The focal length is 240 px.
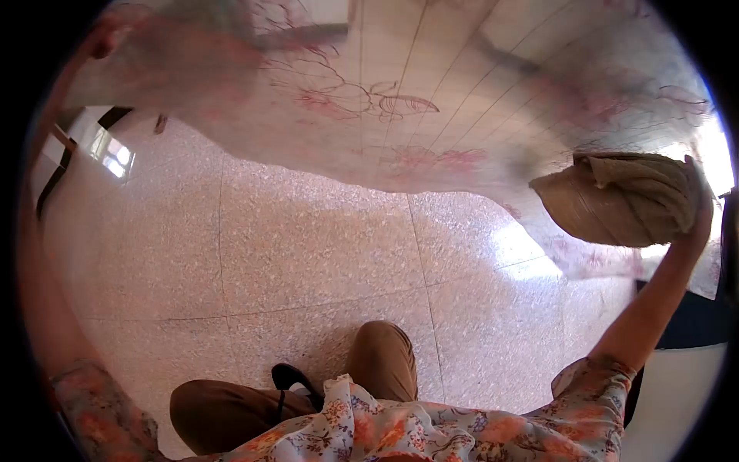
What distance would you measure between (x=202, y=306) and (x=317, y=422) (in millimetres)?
623

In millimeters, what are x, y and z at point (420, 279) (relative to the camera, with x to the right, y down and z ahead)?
(114, 95, 676)

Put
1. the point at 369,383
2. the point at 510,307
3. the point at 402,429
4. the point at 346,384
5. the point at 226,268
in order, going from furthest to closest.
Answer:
the point at 510,307
the point at 226,268
the point at 369,383
the point at 346,384
the point at 402,429

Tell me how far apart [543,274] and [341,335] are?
0.778 meters

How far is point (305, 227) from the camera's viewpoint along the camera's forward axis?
650 millimetres

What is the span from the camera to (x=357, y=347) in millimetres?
505

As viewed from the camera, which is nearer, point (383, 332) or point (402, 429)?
point (402, 429)

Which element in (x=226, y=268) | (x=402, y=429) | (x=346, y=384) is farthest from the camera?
(x=226, y=268)

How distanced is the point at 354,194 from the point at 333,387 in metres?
0.572

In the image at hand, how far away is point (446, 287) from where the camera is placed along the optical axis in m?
0.685

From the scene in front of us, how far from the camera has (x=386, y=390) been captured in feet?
1.440

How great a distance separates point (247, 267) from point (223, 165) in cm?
37.6

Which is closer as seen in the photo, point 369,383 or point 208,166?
point 369,383

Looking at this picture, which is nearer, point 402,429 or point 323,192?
point 402,429

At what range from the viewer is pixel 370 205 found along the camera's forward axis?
69.6cm

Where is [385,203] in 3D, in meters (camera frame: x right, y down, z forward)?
(0.014, -0.129, 0.703)

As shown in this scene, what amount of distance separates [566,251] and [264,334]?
89.0 centimetres

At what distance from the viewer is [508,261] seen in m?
0.747

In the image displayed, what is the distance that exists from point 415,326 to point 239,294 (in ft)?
1.701

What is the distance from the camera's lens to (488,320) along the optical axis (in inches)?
27.01

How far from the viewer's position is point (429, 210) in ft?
2.377

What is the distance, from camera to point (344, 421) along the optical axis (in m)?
0.161

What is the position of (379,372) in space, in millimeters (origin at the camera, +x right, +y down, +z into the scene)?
(-3, 271, 459)
